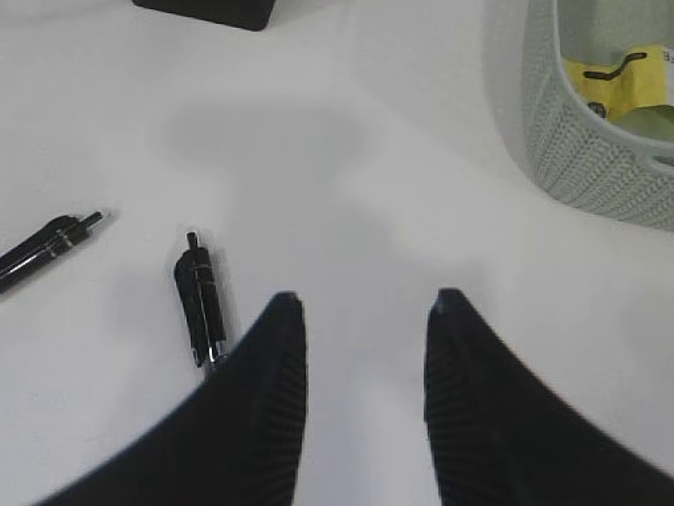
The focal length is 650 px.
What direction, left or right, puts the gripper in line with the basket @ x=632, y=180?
right
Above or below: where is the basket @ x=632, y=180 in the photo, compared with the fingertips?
above
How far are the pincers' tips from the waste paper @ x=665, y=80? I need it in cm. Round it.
24 cm
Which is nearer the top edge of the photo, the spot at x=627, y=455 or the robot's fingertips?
the robot's fingertips
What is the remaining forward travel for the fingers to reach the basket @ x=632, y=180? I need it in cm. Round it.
12 cm
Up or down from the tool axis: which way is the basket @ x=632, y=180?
down
